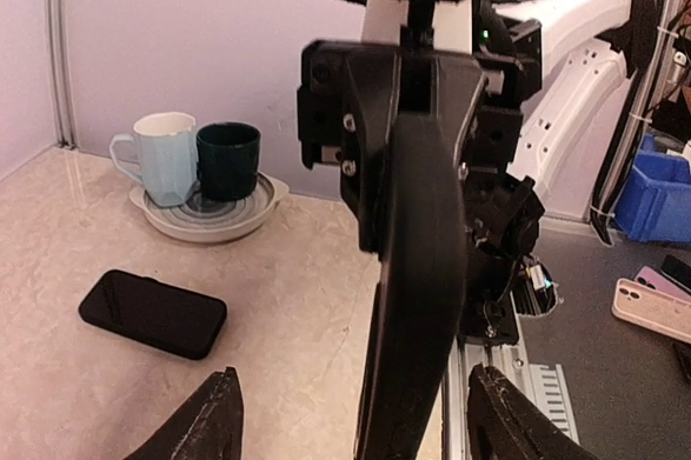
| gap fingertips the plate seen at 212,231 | 421 mm |
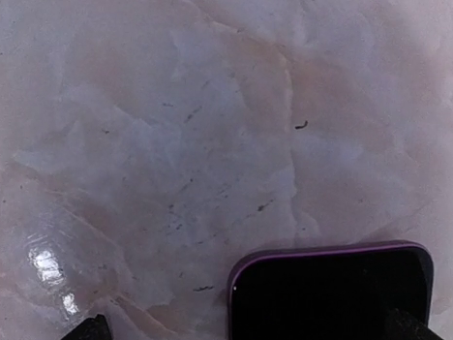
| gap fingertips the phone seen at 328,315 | 27 mm |
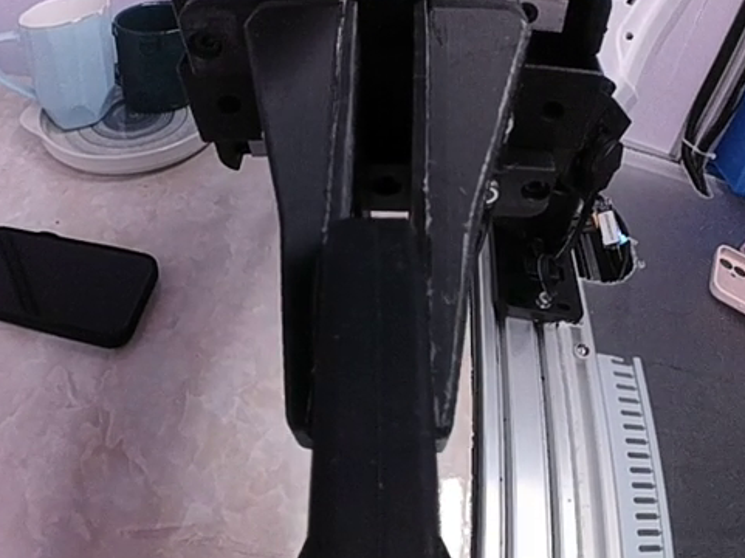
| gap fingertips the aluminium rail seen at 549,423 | 265 mm |
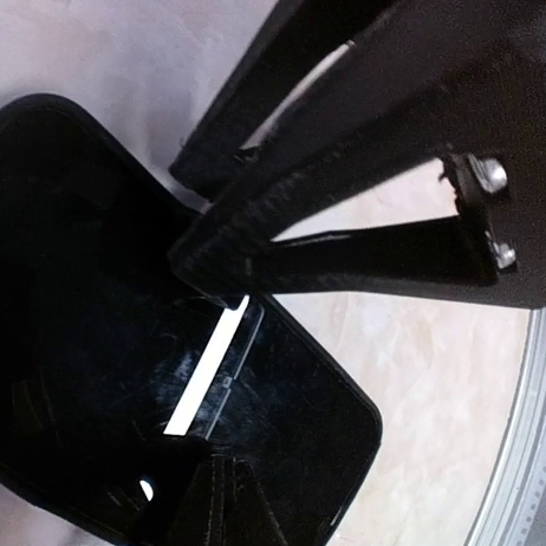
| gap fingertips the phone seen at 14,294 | 64 mm |
